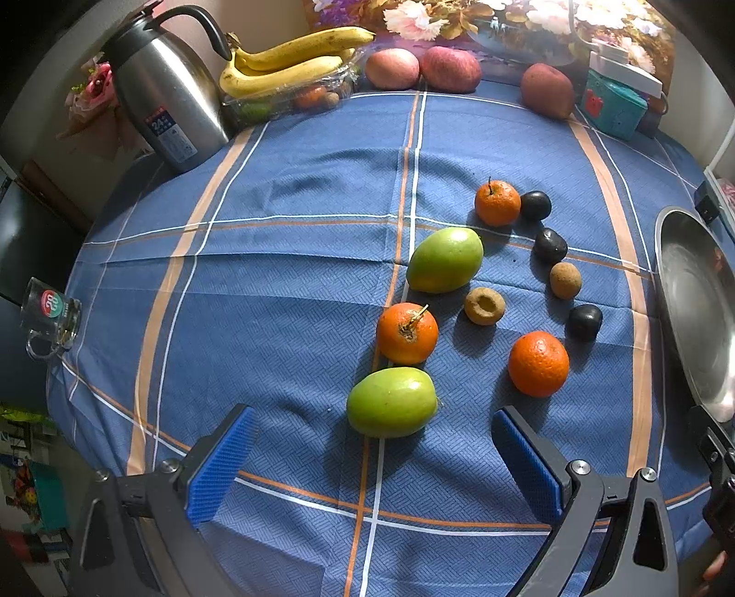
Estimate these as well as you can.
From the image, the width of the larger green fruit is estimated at 1.8 in.
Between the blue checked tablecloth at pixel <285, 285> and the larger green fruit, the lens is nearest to the larger green fruit.
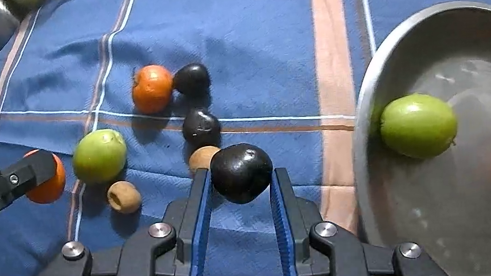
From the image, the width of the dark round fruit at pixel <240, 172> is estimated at 1.1 in.
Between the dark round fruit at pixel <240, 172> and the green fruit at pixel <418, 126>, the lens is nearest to the dark round fruit.
